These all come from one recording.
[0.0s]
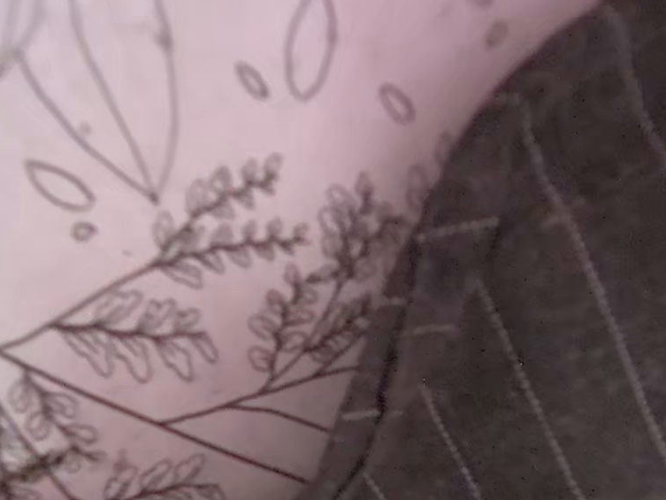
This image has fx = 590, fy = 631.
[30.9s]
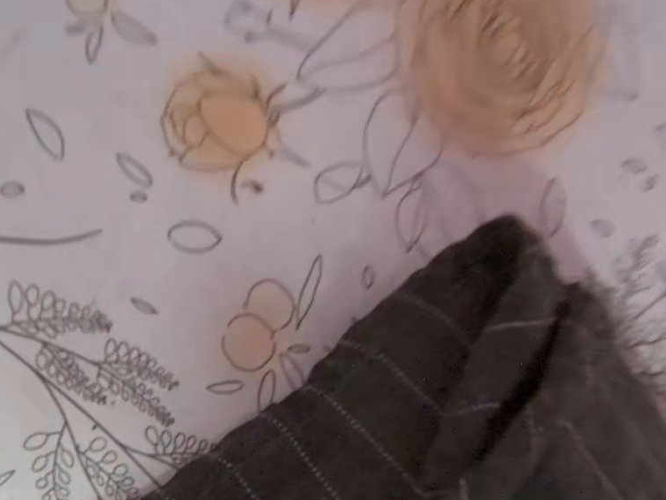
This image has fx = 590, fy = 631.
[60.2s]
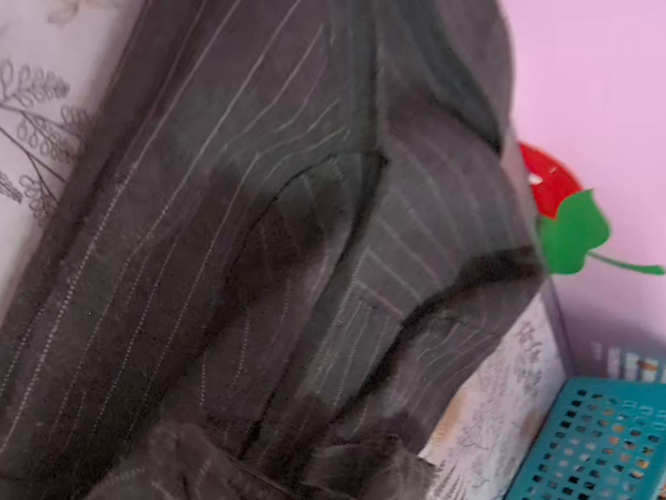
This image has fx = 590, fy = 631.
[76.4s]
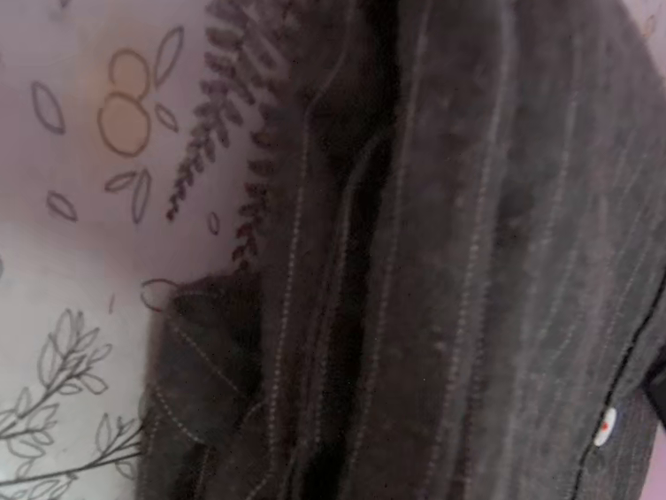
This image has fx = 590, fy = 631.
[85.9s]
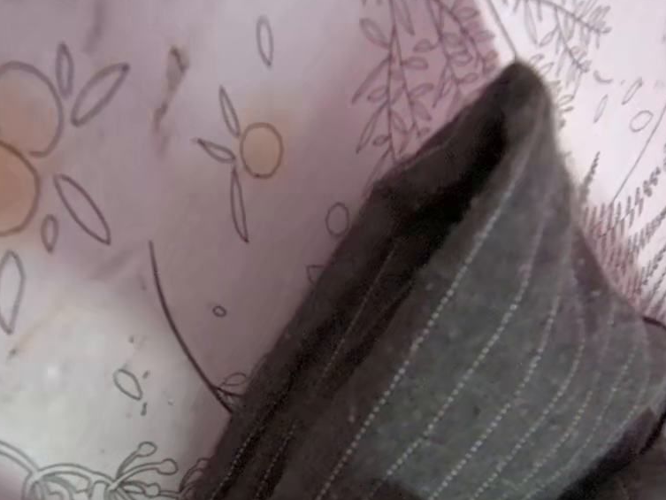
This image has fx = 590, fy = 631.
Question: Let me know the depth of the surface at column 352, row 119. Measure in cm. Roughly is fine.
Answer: Approximately 11 cm.

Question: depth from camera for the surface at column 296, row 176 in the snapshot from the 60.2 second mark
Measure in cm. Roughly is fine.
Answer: 20 cm, roughly.

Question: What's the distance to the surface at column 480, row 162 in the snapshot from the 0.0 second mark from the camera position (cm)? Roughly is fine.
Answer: 7 cm.

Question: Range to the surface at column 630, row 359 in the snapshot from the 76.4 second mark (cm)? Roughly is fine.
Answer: Estimated at 16 cm.

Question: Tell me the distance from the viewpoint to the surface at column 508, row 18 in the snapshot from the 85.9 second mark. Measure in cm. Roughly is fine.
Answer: Roughly 14 cm from the viewpoint.

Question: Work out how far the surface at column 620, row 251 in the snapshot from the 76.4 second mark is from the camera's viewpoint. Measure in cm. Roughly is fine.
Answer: About 14 cm.

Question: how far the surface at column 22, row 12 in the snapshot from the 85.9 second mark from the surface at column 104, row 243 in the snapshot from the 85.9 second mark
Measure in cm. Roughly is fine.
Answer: I'd say 3 cm.

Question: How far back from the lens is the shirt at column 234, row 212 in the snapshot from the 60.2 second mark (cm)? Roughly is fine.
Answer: 19 cm, roughly.

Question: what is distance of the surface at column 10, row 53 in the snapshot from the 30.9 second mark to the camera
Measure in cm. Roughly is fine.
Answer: Roughly 11 cm.

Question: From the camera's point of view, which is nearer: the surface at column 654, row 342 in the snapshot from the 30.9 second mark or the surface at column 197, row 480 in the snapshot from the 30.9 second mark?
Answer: The surface at column 197, row 480 in the snapshot from the 30.9 second mark, I think.

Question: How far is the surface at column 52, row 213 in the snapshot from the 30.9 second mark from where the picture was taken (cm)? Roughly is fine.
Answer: 11 cm or so.

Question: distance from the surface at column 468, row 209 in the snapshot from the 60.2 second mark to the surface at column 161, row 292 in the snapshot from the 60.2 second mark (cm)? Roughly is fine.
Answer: I get 15 cm.

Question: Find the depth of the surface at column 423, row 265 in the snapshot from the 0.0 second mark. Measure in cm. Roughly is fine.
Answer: Roughly 7 cm.

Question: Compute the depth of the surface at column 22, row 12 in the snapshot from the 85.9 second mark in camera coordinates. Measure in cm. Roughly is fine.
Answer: Maybe 7 cm.

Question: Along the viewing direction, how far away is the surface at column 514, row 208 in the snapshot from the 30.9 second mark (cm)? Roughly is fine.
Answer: Around 12 cm.

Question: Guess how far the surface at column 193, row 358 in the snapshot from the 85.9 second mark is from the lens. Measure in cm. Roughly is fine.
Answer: It's about 10 cm away.

